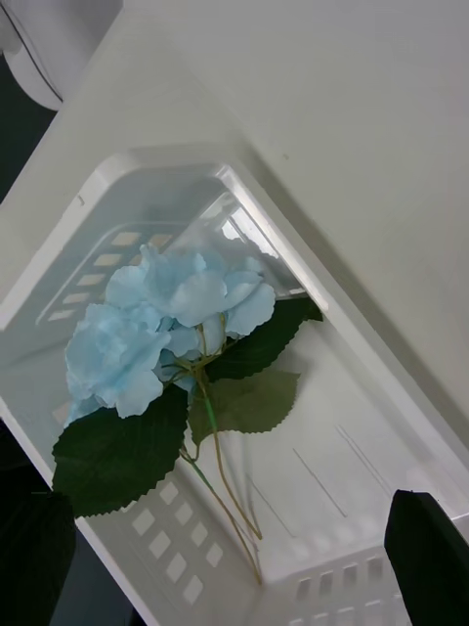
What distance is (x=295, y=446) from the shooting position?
0.337m

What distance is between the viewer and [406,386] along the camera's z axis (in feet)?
0.854

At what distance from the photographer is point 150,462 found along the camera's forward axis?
24.4 cm

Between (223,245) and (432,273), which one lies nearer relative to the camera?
(432,273)

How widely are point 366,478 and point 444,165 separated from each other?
24.7 centimetres

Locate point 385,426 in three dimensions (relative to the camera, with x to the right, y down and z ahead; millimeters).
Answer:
(121, 90, 302)

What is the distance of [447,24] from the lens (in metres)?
0.238

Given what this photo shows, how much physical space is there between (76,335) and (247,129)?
7.97 inches

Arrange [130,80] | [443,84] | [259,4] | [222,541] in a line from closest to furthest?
1. [443,84]
2. [259,4]
3. [130,80]
4. [222,541]

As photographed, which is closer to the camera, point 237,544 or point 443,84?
point 443,84

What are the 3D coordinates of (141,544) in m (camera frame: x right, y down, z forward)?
(-0.080, 0.204, 0.335)

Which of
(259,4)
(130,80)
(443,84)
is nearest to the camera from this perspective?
(443,84)

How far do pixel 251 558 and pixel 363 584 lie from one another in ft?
0.402

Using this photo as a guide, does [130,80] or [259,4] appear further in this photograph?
[130,80]

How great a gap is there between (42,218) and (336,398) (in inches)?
13.70

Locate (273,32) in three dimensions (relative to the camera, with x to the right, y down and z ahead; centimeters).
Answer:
(3.0, -20.6, 27.8)

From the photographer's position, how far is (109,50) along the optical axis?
33.3cm

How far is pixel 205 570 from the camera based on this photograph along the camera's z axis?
1.183 feet

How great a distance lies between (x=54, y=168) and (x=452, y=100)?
353mm

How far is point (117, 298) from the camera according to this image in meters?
0.260

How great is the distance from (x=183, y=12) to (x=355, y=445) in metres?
0.375

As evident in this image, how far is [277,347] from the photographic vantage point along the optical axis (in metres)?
0.265

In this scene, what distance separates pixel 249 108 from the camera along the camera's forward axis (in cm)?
29.7
